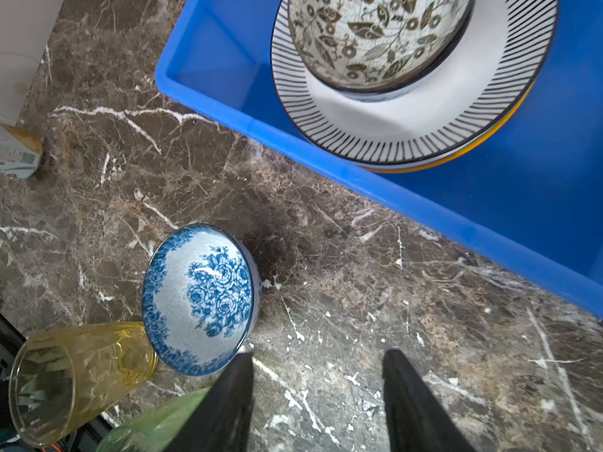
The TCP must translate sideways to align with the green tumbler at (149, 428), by 12.1cm left.
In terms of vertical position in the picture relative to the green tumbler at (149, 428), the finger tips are further up.
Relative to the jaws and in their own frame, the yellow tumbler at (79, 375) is 19.2cm left, 13.4cm down and 8.8cm forward.
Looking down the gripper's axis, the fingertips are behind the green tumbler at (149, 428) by 5.5cm.
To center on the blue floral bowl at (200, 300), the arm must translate left.
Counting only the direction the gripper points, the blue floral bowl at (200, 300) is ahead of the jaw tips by 15.5cm.
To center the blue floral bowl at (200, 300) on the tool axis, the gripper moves 11.6cm left and 12.3cm down.
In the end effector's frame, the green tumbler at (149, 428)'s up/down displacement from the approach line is 14.2cm down.
